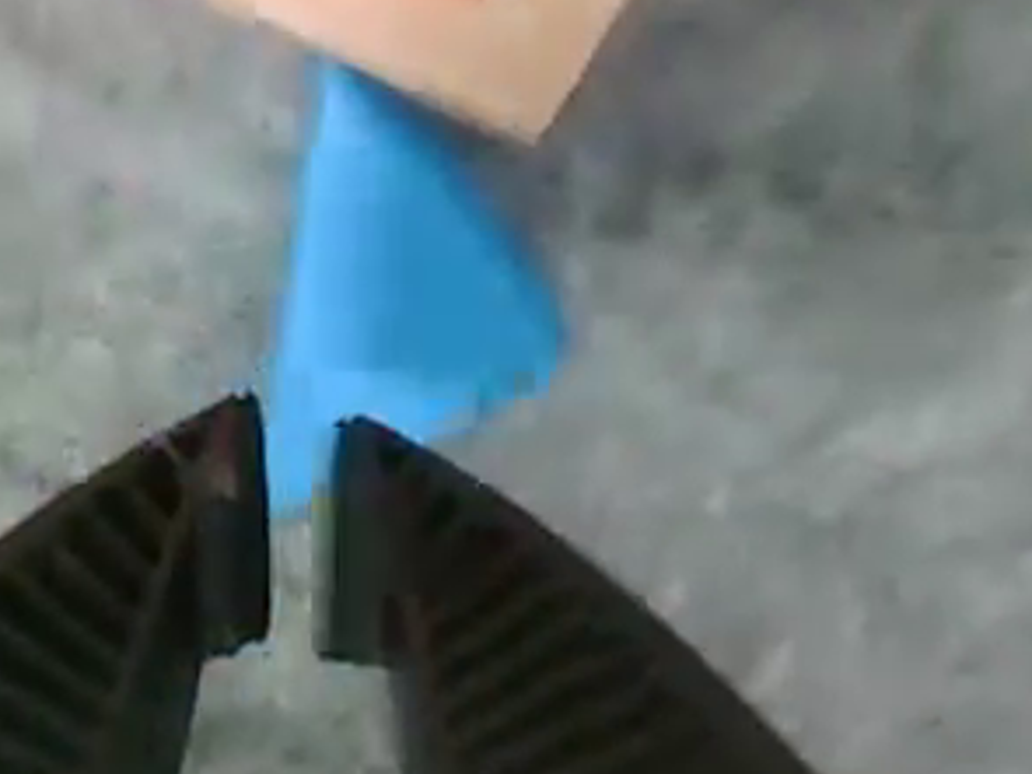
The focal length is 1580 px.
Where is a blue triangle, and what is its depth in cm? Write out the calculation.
Pixel: (418, 306)
Endpoints: (289, 286), (563, 328)
Size in pixels = √((563 - 289)² + (328 - 286)²) = 277 px
Physical size ≈ 2.3 cm
Distance from the camera = focal length · physical size / size in pixels = 1580 · 2.3 / 277 = 13.1 cm
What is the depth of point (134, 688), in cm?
9.6
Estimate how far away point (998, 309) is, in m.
0.141
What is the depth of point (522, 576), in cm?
10.7
